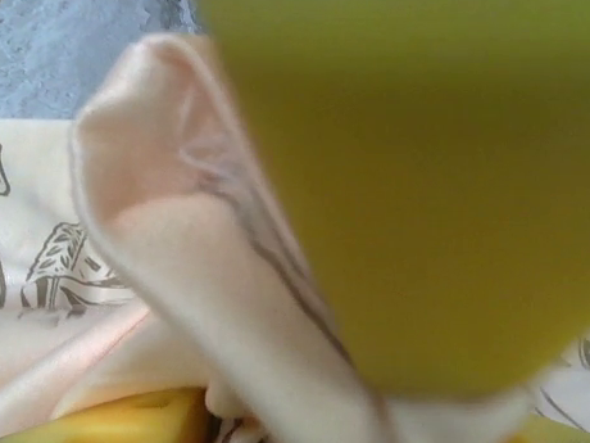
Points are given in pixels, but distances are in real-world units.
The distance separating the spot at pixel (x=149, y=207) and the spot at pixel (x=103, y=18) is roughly 20.6 cm.
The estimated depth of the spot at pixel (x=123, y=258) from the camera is 7.0 cm.
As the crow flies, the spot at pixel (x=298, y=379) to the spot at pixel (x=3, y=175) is 14.2 cm.
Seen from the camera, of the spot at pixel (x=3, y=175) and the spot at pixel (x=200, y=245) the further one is the spot at pixel (x=3, y=175).
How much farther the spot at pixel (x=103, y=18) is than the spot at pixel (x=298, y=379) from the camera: 17.6 cm.
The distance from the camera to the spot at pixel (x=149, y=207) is 7.6 cm.
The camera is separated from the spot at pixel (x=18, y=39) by 21.4 cm.
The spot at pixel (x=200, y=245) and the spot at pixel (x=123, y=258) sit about 1.1 cm from each other.
